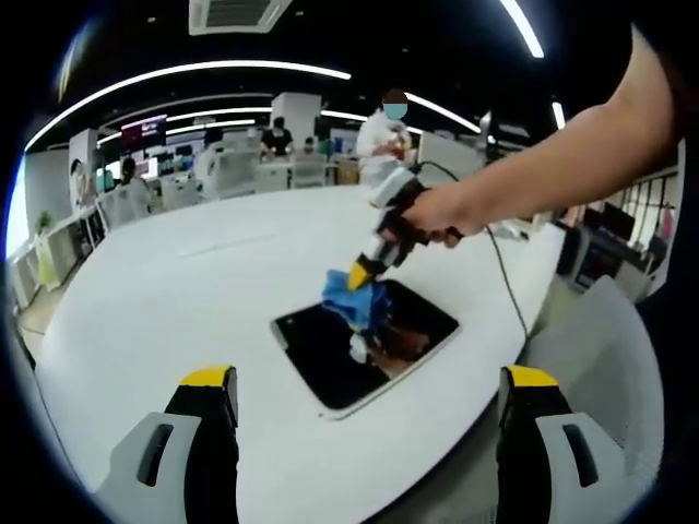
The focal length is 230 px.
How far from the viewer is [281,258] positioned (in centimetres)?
46.4

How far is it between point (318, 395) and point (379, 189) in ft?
0.844

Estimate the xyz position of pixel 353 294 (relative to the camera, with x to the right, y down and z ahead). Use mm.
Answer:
(-14, 39, 326)

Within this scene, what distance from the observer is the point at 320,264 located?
0.454 metres

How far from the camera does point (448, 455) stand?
150mm

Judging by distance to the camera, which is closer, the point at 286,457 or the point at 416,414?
the point at 286,457

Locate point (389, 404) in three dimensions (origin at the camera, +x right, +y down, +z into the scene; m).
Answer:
(0.026, 0.140, 0.205)

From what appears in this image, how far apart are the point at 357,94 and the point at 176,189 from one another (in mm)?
4842

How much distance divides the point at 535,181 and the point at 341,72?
14.790ft

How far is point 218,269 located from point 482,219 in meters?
0.461

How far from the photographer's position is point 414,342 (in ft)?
0.922

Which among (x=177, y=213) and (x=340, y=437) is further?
(x=177, y=213)

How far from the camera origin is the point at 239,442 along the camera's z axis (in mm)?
142

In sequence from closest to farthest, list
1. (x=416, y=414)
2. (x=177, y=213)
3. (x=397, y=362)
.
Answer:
(x=416, y=414), (x=397, y=362), (x=177, y=213)

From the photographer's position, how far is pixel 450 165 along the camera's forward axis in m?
1.224

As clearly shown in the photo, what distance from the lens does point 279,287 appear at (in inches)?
14.54

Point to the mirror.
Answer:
(366, 345)

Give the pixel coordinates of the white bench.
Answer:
[163, 295]

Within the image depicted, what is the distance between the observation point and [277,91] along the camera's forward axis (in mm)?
4223
